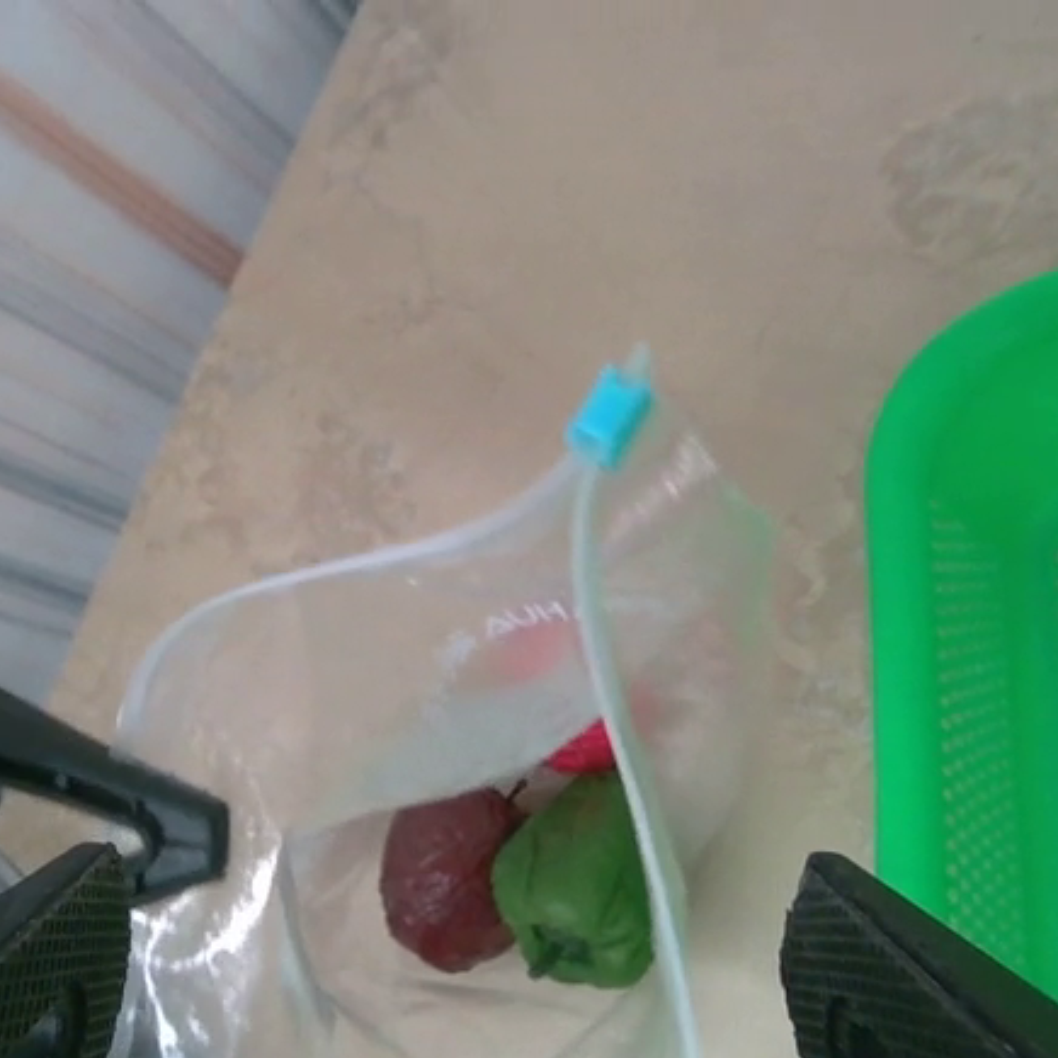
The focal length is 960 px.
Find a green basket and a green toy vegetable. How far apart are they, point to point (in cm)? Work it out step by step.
Green basket: at (1051, 447), depth ≈ 32.9 cm
Green toy vegetable: at (571, 899), depth ≈ 35.5 cm
Gap across the image ≈ 23.2 cm
Depth gap = 35.5 - 32.9 = 2.6 cm
Distance = √(gap across the image² + depth gap²) = √(23.2² + 2.6²) = 23.3 cm
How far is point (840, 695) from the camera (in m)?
0.389
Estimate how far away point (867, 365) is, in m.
0.424
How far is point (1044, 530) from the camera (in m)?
0.356
